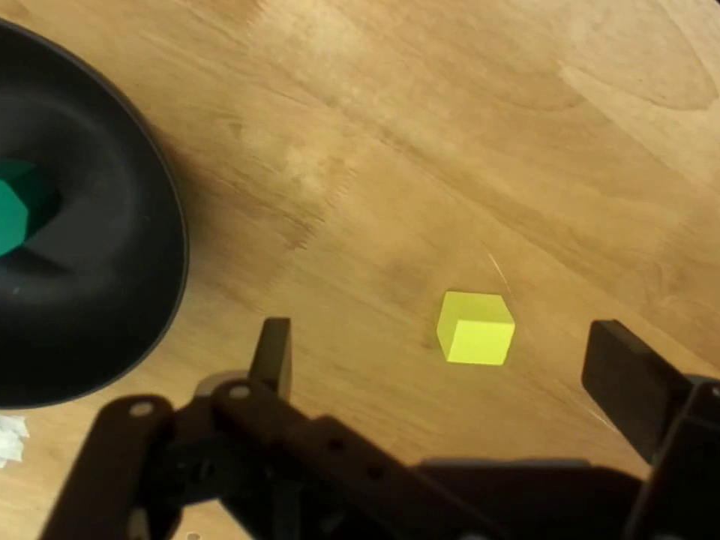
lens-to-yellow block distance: 308 millimeters.
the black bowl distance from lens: 284 millimeters.
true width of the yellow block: 43 millimeters.
